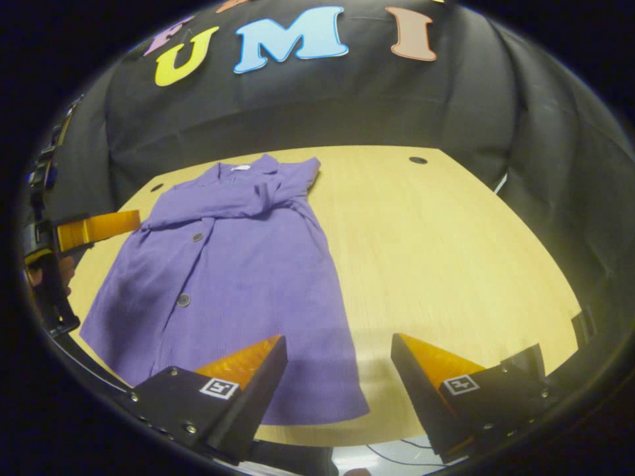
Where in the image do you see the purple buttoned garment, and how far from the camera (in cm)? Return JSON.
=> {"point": [225, 264], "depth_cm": 28.2}
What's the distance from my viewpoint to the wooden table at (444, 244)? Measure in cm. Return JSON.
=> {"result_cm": 27.8}
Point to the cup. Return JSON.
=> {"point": null}
